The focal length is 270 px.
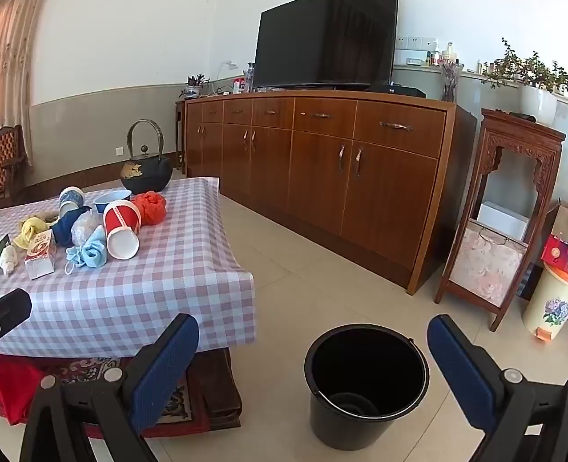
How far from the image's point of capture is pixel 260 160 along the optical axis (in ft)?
5.248

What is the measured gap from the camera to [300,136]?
1294 mm

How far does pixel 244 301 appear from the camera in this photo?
0.362m

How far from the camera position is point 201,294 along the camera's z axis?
33.9 centimetres

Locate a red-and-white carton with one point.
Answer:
[41,259]

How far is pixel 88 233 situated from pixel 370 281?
1041 millimetres

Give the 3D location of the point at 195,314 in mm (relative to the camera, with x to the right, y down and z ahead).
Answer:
(-122, 112, 347)

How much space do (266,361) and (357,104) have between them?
1.007 metres

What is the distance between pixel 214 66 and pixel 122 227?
289.2 centimetres

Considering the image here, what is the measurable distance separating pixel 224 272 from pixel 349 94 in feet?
3.221

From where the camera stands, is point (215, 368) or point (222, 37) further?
point (222, 37)

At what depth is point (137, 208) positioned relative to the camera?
0.413 metres

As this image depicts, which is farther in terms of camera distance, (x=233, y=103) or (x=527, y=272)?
(x=233, y=103)

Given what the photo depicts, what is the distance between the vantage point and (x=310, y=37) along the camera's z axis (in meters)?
1.389

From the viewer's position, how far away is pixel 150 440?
0.458 meters

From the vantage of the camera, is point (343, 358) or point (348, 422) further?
point (343, 358)

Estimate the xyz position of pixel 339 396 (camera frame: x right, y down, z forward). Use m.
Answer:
(0.132, 0.422, 0.595)

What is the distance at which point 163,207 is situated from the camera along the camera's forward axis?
48.3cm

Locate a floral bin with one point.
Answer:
(552, 308)

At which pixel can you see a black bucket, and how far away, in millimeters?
(365, 384), 584 millimeters

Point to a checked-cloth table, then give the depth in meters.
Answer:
[185, 286], 0.332 meters

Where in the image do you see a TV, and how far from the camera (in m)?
(328, 37), 1.293 m

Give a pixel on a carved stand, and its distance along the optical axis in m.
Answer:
(501, 215), 0.833 m
